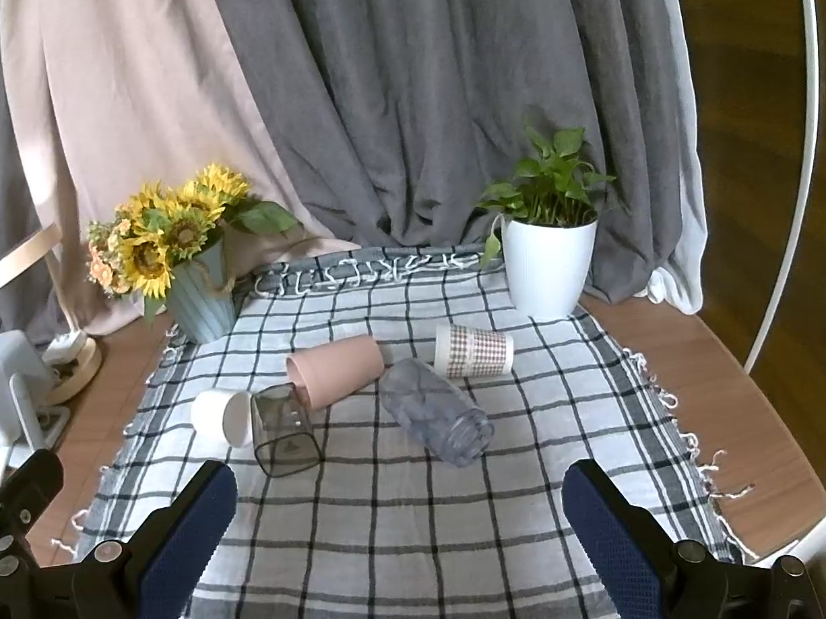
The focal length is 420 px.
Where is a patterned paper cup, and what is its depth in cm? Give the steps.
Pixel: (461, 349)
Endpoints: (435, 348), (513, 356)
Apparent span = sqrt((513 - 435)^2 + (356 - 348)^2) = 78 px
Physical span: about 9.5 cm
Depth = focal length * physical span / apparent span = 420 * 9.5 / 78 = 51.2 cm
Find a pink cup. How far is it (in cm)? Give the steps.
Pixel: (327, 371)
Endpoints: (325, 343), (346, 395)
Apparent span = sqrt((346 - 325)^2 + (395 - 343)^2) = 56 px
Physical span: about 6.6 cm
Depth = focal length * physical span / apparent span = 420 * 6.6 / 56 = 49.5 cm
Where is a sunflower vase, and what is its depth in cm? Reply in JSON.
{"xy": [199, 304], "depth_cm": 60.7}
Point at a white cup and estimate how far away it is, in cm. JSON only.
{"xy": [218, 413], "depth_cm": 42.9}
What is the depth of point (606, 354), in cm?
51.0
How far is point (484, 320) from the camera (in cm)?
61.0
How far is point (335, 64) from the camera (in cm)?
51.2
